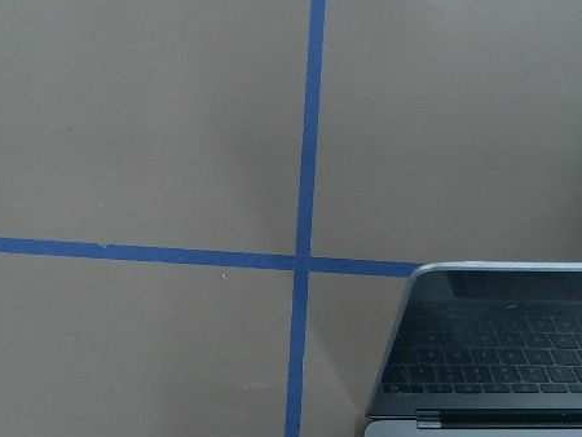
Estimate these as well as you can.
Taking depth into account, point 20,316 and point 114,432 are 100 mm apart.
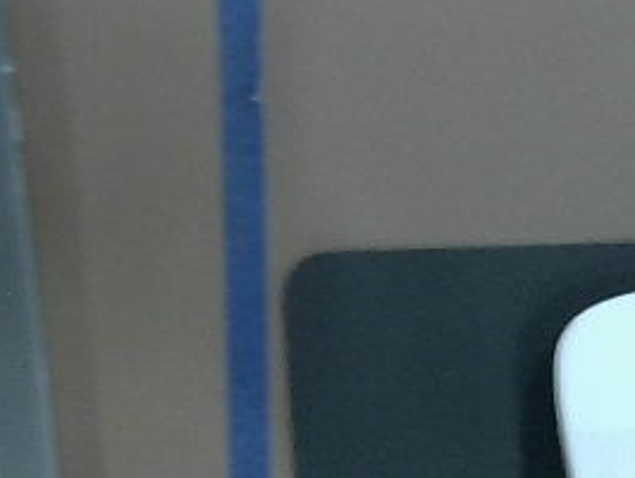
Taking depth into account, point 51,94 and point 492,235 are 107 mm apart.
